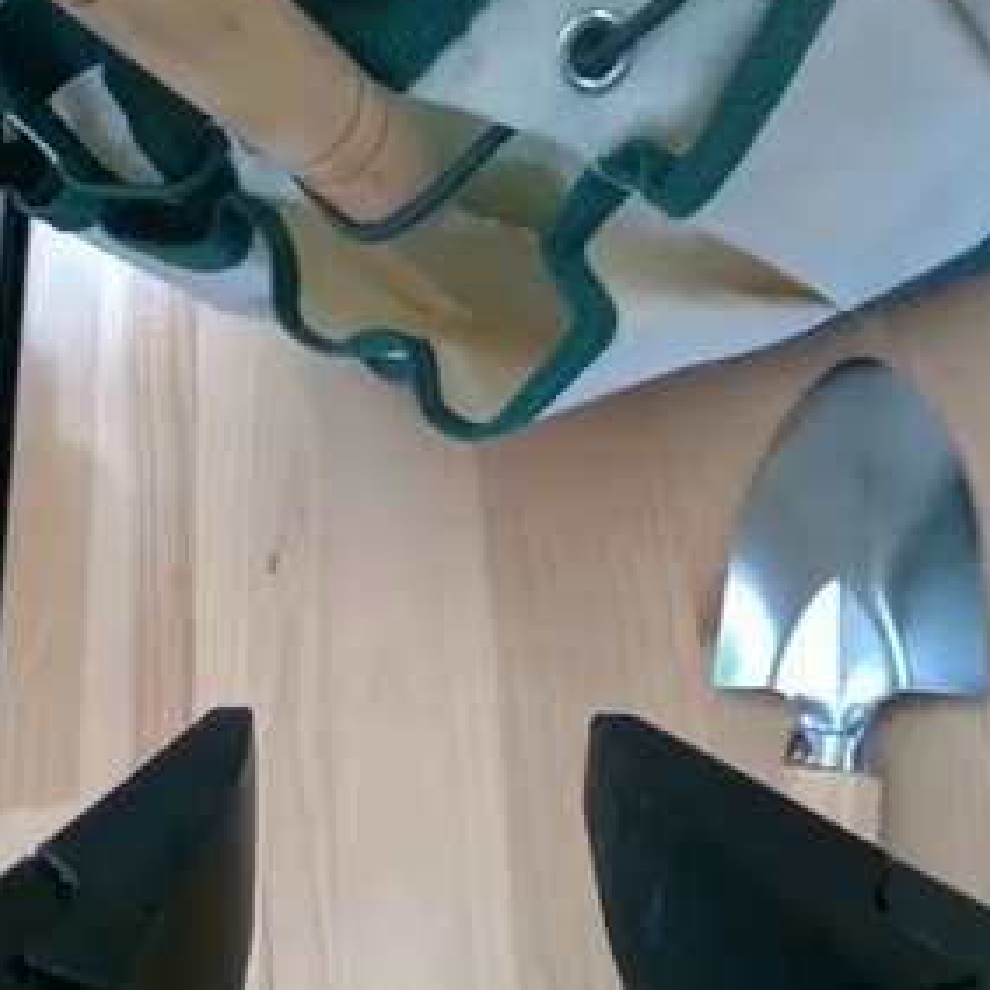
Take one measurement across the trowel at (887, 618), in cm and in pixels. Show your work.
True size ≈ 5.5 cm
Edge pixels: (743, 511), (984, 690)
Apparent size = √((984 − 743)² + (690 − 511)²) = 300 px
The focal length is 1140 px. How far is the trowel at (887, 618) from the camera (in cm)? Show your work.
Distance = focal length × true size ÷ apparent size = 1140 × 5.5 ÷ 300 = 20.9 cm
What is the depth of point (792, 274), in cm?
18.7
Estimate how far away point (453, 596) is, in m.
0.27
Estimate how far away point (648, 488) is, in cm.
24.4
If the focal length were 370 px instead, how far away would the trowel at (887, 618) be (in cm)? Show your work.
Distance = focal length × true size ÷ apparent size = 370 × 5.5 ÷ 300 = 6.8 cm
